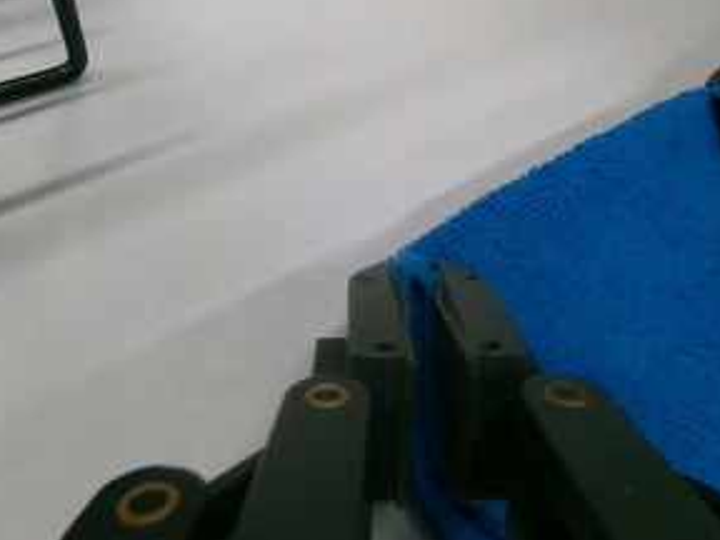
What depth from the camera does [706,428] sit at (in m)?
0.10

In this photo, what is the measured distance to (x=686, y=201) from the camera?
0.426ft

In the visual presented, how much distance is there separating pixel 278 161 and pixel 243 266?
0.03 m

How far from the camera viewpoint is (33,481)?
0.09 metres

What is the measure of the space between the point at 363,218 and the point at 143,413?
0.208 ft

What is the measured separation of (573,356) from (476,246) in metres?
0.03

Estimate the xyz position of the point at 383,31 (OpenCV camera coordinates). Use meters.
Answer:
(0.007, -0.071, 0.162)

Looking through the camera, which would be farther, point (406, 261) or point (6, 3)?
point (6, 3)

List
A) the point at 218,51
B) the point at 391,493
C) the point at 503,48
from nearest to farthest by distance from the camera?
the point at 391,493 → the point at 218,51 → the point at 503,48

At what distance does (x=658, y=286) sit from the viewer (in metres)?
0.11

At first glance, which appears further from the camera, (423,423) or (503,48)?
(503,48)

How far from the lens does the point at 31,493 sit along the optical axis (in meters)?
0.09

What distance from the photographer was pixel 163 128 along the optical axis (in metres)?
0.13

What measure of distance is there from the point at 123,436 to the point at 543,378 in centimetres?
7.2

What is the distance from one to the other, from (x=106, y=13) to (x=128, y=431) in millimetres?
109

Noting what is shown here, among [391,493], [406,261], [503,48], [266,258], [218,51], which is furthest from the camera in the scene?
[503,48]

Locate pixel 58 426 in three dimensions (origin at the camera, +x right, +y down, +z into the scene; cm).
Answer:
(-5.3, 2.7, 9.4)

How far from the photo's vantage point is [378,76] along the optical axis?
0.500 feet

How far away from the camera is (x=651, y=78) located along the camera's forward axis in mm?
179

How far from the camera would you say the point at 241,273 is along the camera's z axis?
0.378 feet

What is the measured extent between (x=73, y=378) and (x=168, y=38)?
0.301 ft

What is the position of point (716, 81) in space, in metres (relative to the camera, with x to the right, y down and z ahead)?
(0.102, -0.054, 0.156)
